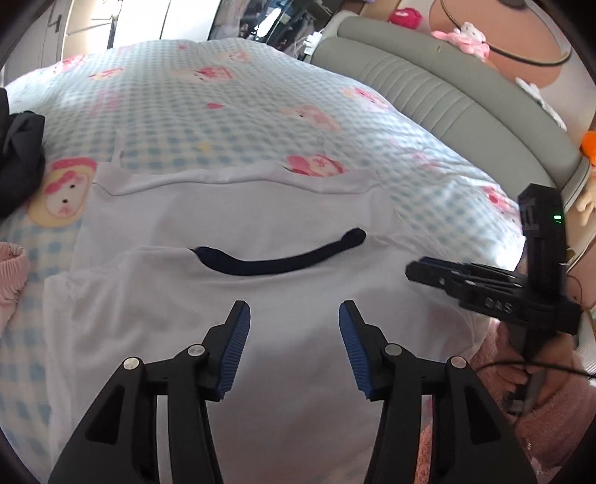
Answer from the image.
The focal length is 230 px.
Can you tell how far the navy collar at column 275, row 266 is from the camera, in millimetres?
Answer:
Approx. 188 millimetres
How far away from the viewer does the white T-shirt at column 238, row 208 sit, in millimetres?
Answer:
Approx. 216 millimetres
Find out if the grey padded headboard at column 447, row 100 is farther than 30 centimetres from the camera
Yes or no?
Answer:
Yes
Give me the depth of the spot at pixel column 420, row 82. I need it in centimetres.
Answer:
Approx. 64.5 centimetres
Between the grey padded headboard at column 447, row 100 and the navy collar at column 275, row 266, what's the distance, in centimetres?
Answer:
Approx. 92.0 centimetres
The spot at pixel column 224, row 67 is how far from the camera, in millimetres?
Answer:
Approx. 587 millimetres
